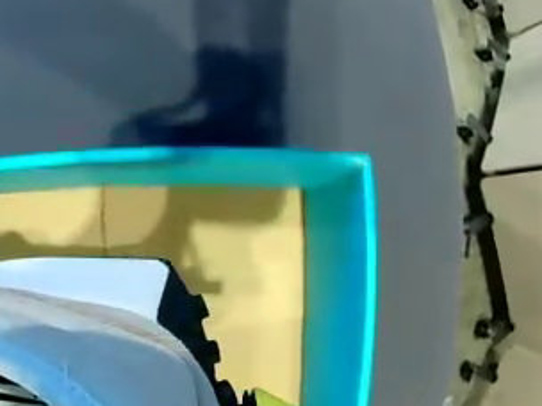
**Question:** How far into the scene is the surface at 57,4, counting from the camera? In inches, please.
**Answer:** 14.1 in

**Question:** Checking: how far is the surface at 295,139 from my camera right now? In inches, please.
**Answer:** 16.4 in

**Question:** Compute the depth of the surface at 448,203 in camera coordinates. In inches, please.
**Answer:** 18.5 in

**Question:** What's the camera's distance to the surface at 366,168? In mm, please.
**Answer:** 281 mm

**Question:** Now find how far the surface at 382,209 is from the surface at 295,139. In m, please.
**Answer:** 0.133 m

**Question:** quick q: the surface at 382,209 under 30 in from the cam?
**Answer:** Yep

